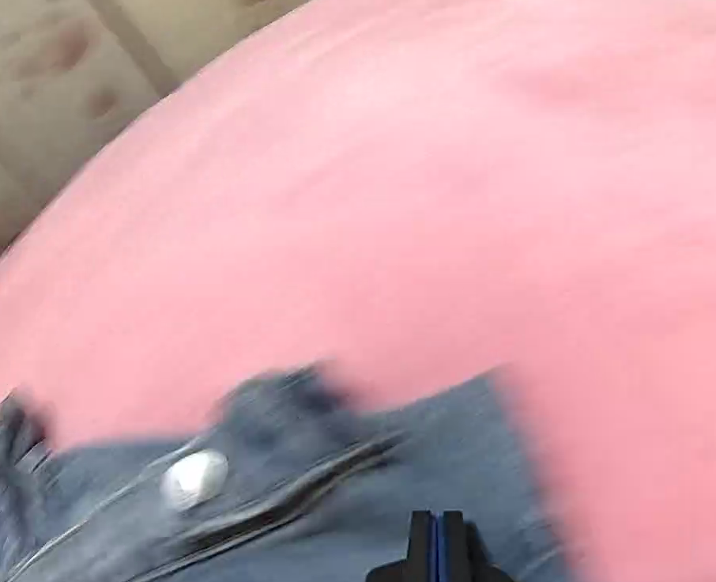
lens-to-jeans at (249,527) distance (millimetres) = 123
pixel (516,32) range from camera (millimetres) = 323
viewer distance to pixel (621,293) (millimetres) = 130
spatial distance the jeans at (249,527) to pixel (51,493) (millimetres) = 144
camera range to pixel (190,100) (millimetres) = 848
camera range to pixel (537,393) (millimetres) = 123
